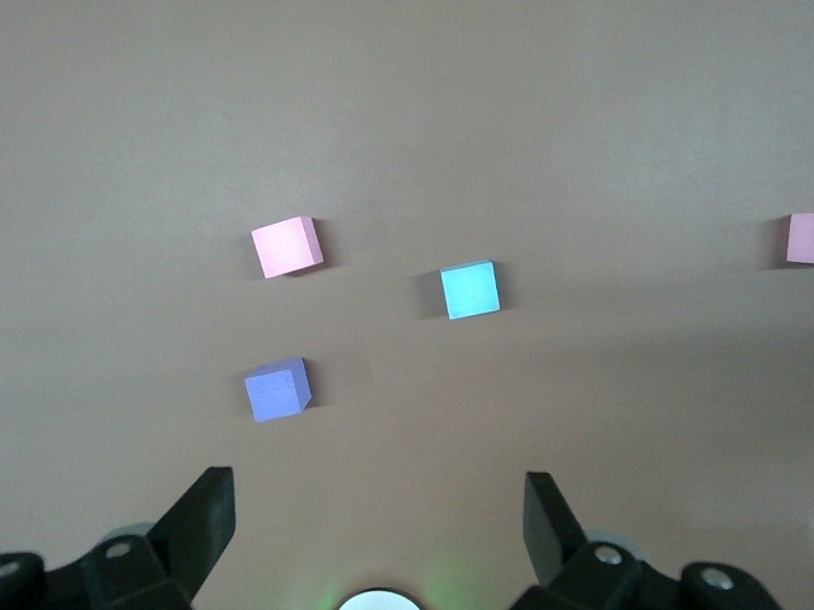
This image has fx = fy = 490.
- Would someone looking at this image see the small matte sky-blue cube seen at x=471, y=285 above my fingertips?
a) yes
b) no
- a
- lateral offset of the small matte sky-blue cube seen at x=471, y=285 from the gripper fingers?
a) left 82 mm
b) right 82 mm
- b
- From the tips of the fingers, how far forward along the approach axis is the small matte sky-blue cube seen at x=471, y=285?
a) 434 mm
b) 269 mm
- a
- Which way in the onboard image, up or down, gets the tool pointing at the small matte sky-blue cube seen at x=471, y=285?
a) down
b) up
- b
